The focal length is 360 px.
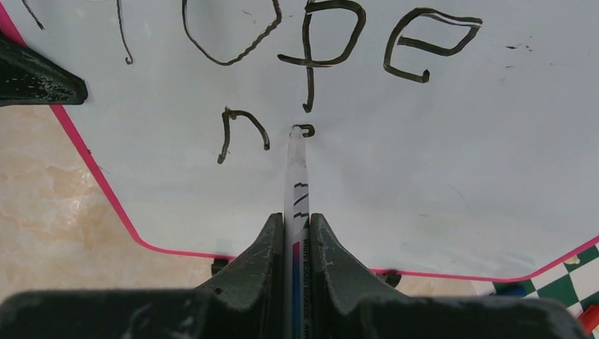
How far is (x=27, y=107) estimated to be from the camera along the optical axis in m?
0.31

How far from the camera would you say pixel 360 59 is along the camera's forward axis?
143mm

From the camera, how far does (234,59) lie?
147 mm

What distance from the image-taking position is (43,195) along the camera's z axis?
12.55 inches

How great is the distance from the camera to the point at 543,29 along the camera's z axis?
0.13m

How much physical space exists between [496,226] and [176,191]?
0.720 feet

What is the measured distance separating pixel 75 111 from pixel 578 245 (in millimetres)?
343

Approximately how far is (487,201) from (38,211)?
36.7cm

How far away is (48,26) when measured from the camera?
0.14 meters

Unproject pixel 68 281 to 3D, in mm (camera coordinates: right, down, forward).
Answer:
(-214, 104, 331)

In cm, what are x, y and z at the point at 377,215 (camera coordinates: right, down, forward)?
(5.3, 3.1, 24.1)

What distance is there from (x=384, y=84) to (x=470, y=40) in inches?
1.45

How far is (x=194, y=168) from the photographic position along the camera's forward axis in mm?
210

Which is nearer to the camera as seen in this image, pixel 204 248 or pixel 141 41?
pixel 141 41

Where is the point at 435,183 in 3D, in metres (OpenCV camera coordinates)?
(0.080, 0.008, 0.207)

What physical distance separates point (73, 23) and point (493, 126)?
0.19 meters

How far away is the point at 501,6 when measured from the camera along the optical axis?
4.81 inches

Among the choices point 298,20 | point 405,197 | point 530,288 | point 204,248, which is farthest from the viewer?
point 530,288

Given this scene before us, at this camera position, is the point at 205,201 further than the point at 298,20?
Yes

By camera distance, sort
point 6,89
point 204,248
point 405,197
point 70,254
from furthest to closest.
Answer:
1. point 70,254
2. point 204,248
3. point 405,197
4. point 6,89

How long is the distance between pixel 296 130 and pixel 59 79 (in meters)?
0.11

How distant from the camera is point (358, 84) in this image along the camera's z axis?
0.503ft
